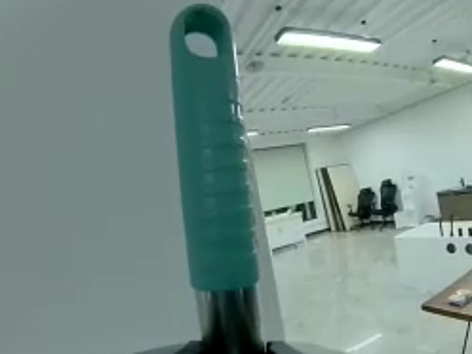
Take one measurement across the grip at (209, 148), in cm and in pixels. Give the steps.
Actual size ≈ 2.2 cm
Opposite edges: (178, 151), (246, 145)
Size in pixels = √((246 − 178)² + (151 − 145)²) = 68 px
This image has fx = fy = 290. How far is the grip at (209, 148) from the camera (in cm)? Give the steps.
Distance from the camera = focal length × actual size ÷ size in pixels = 290 × 2.2 ÷ 68 = 9.4 cm
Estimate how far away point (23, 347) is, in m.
0.15
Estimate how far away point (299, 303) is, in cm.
320.2
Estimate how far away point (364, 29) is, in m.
2.71
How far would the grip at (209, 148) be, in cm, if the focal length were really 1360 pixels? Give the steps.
Distance from the camera = focal length × actual size ÷ size in pixels = 1360 × 2.2 ÷ 68 = 44.0 cm
